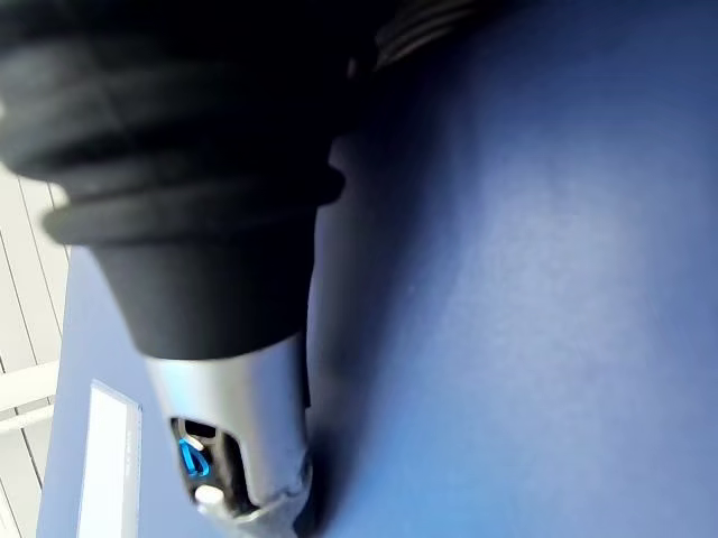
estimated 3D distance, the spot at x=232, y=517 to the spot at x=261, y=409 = 3 cm
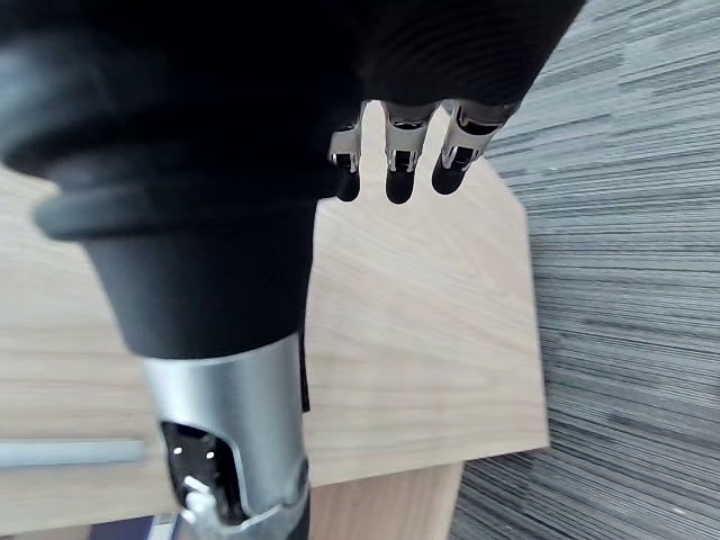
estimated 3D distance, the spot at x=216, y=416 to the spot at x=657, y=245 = 72 cm
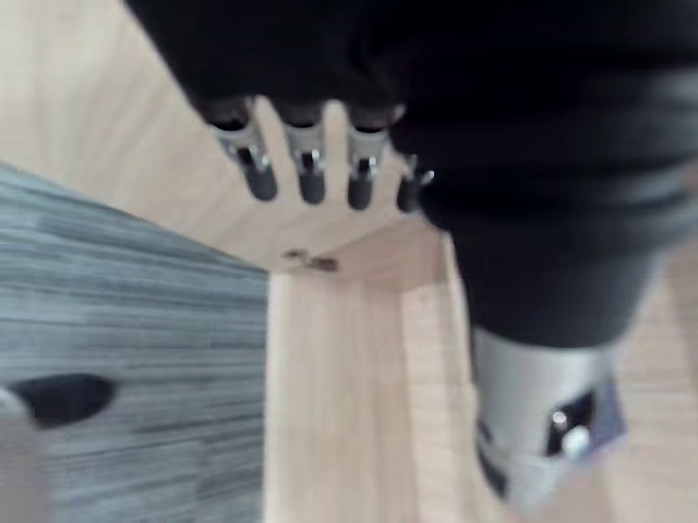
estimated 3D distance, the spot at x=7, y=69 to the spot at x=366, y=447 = 76 cm
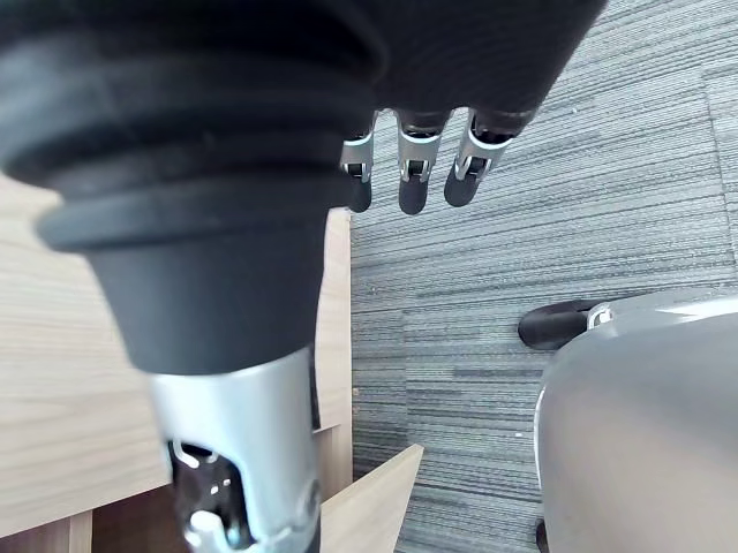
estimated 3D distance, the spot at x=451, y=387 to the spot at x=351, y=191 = 61 cm
